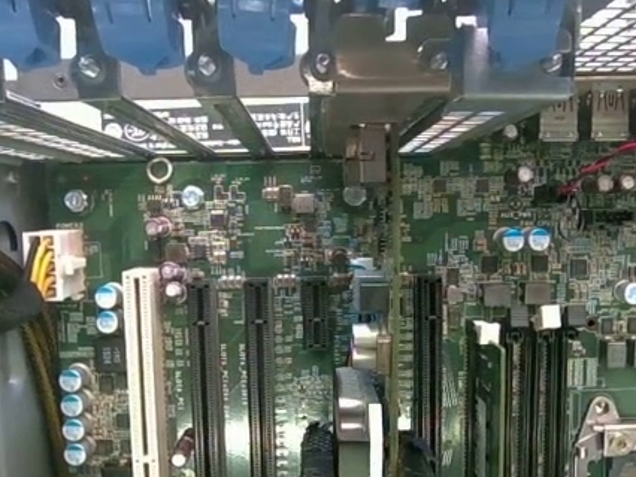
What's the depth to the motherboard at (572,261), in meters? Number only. 0.216
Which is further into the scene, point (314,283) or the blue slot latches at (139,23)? point (314,283)
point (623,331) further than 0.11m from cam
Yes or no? Yes
